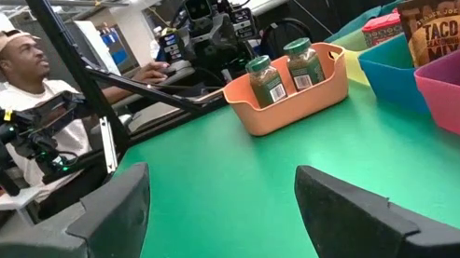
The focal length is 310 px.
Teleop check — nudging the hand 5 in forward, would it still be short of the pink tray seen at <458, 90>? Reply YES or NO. YES
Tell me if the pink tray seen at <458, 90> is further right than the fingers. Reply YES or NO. YES
